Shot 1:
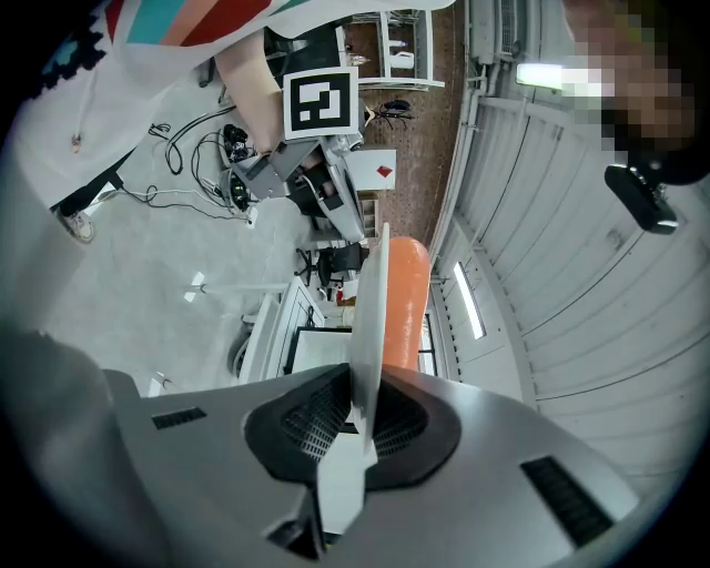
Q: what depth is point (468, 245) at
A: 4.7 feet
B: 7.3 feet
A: B
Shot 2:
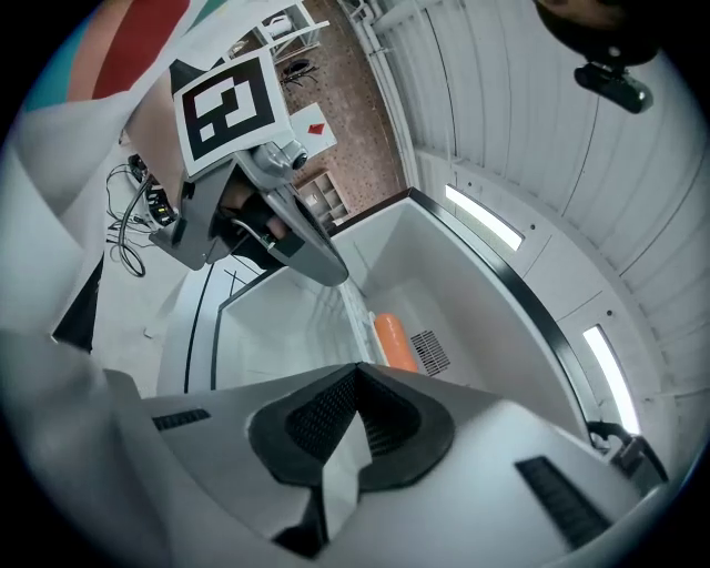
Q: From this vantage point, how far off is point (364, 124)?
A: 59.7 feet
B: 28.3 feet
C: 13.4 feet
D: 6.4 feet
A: D
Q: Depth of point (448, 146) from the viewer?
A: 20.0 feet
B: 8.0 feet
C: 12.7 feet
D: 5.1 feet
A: D
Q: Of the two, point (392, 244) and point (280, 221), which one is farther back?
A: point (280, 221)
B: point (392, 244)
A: B
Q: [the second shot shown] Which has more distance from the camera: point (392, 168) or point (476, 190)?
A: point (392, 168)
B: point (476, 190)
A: A
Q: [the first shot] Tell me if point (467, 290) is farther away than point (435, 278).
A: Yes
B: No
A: B
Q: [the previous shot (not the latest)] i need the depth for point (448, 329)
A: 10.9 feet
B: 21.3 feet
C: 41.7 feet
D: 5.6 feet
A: A
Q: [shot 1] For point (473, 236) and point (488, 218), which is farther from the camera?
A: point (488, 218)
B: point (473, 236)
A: B
